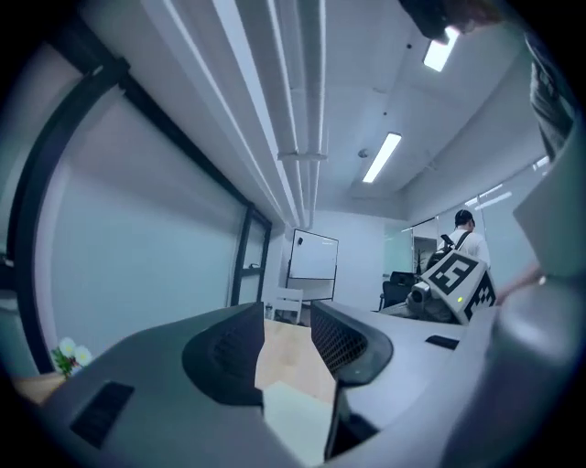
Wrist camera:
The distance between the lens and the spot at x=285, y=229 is 2.5m.
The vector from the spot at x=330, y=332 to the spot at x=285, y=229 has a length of 2.4m.
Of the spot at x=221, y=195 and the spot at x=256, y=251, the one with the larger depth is the spot at x=256, y=251.
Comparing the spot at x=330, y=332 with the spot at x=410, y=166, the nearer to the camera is the spot at x=330, y=332.
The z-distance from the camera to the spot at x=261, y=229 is 2.2m.
